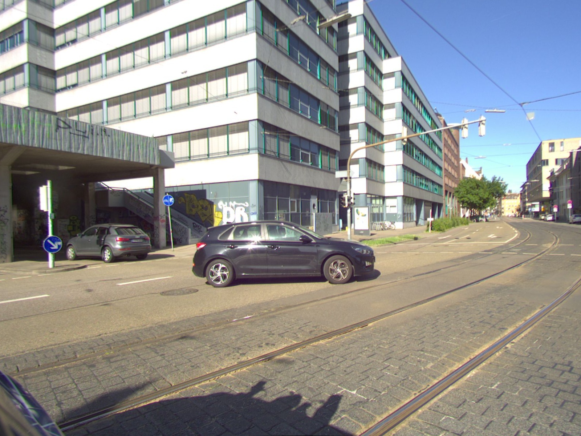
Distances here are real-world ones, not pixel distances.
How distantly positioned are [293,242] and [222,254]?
1598 millimetres

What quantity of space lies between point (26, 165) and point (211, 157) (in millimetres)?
10200

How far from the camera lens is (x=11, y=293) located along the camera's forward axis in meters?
8.80

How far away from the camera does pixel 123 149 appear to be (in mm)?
18429

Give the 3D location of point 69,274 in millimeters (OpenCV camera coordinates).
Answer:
(-7823, 1941, 13164)

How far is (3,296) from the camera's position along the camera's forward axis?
844 cm

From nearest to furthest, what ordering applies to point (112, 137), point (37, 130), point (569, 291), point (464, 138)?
point (569, 291), point (37, 130), point (464, 138), point (112, 137)

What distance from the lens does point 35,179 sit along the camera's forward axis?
82.5 ft

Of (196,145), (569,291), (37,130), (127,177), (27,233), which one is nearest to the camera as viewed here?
(569,291)

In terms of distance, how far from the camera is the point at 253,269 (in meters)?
7.99

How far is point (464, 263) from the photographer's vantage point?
1129 centimetres

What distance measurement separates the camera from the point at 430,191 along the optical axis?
6360 cm

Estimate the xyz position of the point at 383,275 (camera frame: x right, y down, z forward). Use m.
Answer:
(2.35, 1.42, 9.04)

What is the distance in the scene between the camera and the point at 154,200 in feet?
91.4

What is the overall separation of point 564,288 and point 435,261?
17.1 feet

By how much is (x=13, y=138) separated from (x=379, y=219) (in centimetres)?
3666

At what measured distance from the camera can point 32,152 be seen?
15563 millimetres

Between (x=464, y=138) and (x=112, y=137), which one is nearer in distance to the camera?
(x=464, y=138)

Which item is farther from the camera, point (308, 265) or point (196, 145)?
point (196, 145)

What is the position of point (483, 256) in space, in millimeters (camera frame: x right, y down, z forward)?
(7220, 1389, 13301)

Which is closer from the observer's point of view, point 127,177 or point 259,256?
point 259,256

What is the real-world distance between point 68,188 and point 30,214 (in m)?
5.44

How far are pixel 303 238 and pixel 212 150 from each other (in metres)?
18.6
